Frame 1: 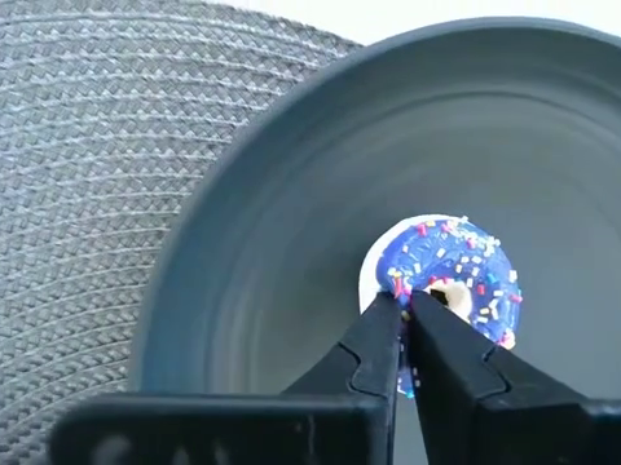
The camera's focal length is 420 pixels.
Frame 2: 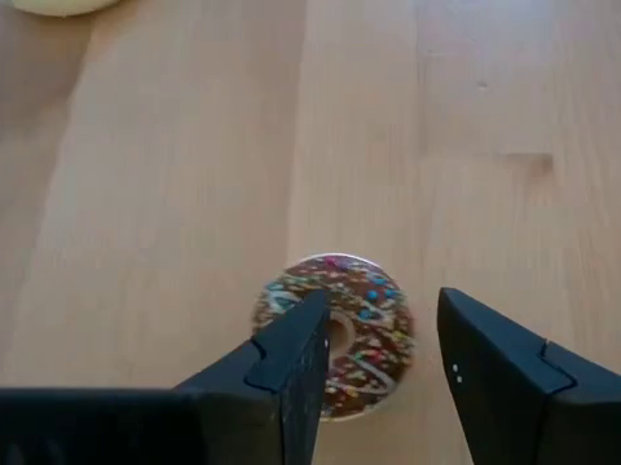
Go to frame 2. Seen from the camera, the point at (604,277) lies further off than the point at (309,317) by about 44 millimeters.
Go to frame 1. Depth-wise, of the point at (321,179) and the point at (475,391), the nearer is the point at (475,391).
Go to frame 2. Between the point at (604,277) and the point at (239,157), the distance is 137 millimeters.
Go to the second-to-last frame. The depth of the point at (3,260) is 122 millimeters.
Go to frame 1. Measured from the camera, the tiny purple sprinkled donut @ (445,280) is 113 millimeters away.
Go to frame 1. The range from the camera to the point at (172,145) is 124 millimeters.
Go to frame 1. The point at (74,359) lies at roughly 126 millimeters from the camera.
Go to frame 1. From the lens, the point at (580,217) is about 130 millimeters away.
